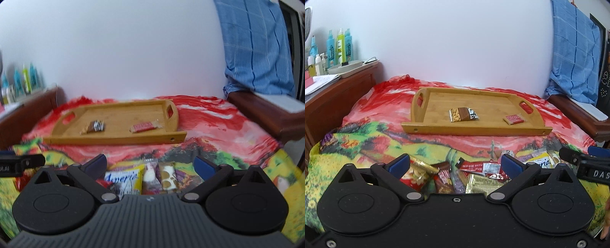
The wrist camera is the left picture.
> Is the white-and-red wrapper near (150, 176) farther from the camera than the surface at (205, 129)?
no
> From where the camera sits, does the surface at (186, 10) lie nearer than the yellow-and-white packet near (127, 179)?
no
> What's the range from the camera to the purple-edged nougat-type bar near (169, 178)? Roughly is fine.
Roughly 21 centimeters.
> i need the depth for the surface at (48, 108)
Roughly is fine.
Roughly 62 centimeters from the viewpoint.
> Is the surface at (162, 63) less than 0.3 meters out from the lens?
no
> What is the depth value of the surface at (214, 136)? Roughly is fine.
Approximately 33 centimeters.
